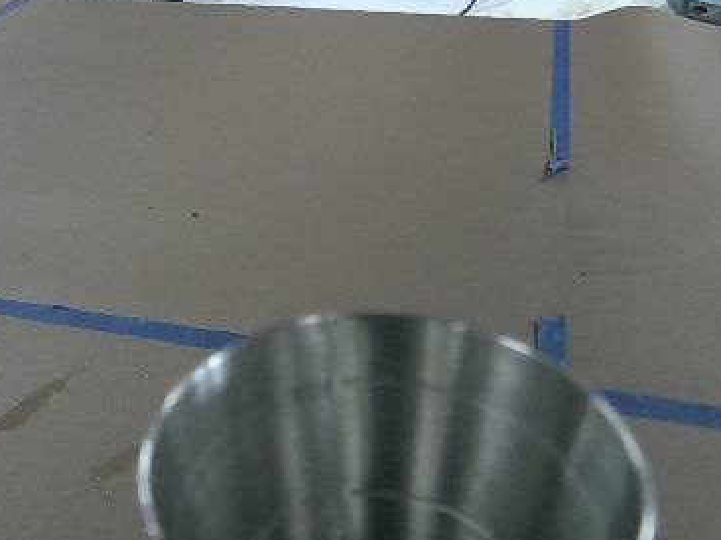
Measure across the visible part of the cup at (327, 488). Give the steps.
Physical span ≈ 6.3 cm
Opposite edges: (138, 488), (653, 488)
Span in pixels = 653 − 138 = 515 px
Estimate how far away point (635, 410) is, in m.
0.267
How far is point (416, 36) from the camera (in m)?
0.599
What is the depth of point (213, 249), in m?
0.360
